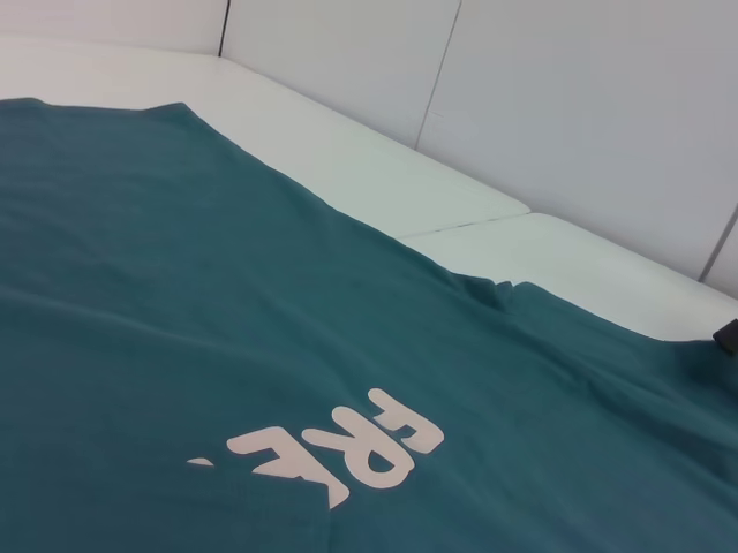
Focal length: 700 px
How far is the spot at pixel (278,157) from me, looking through this camera? Answer: 72.2 centimeters
Estimate the distance from the camera to the spot at pixel (278,152). Answer: 73.5 centimeters
Estimate how far from the lens the spot at pixel (518,452) is. Answer: 36.4 centimeters
What's the camera's distance to the spot at pixel (564,394)? Answer: 43.0 centimeters
